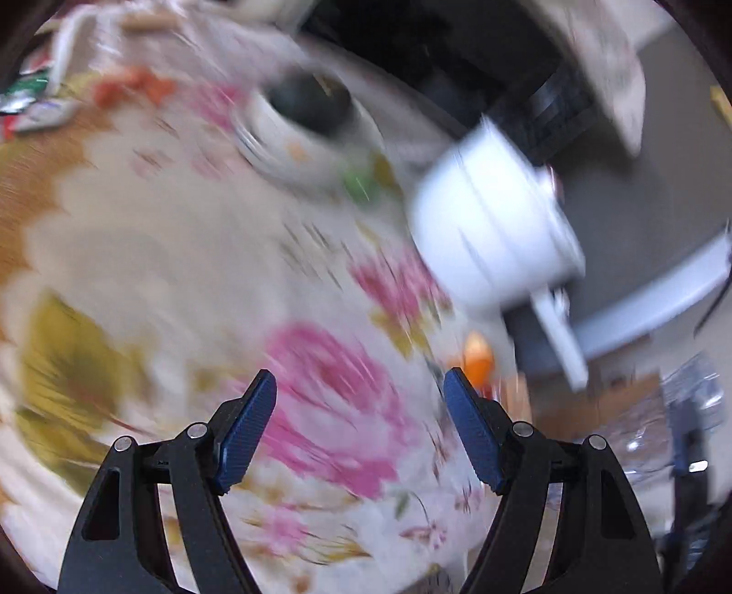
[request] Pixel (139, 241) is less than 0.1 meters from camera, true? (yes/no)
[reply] no
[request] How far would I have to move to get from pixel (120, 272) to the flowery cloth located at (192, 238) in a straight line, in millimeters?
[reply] approx 71 millimeters
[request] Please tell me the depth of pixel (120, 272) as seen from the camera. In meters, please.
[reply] That's 0.158 meters.
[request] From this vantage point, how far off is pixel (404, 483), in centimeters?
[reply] Somewhere near 21.9 centimeters.
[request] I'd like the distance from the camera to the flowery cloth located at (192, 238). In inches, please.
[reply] The flowery cloth located at (192, 238) sits about 8.1 inches away.
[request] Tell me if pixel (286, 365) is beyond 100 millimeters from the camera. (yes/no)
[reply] yes
